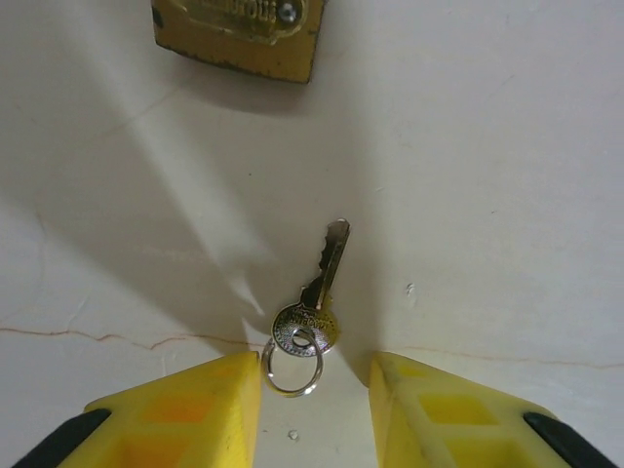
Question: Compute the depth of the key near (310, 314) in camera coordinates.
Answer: 3.5 inches.

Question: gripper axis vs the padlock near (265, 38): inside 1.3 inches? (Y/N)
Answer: N.

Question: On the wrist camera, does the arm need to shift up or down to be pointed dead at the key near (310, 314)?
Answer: Up.

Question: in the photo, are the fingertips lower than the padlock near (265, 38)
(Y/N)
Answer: Y.

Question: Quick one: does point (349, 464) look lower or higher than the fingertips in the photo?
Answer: Lower.

